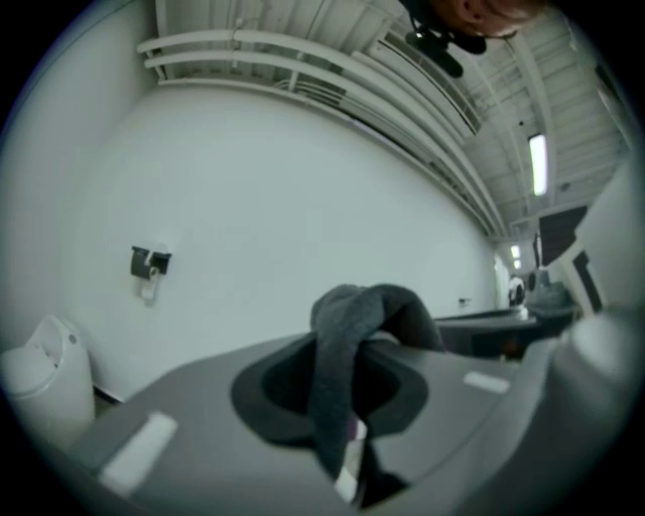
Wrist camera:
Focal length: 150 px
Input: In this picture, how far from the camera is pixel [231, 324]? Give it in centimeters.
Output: 63.5 cm.
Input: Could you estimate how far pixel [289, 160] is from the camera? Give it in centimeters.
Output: 85.6 cm.
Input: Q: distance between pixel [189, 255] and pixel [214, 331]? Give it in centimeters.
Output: 38.5 cm.
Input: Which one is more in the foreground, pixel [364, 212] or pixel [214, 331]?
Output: Pixel [214, 331].
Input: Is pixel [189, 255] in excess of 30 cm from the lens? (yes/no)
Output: Yes.
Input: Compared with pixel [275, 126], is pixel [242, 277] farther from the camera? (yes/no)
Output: No.
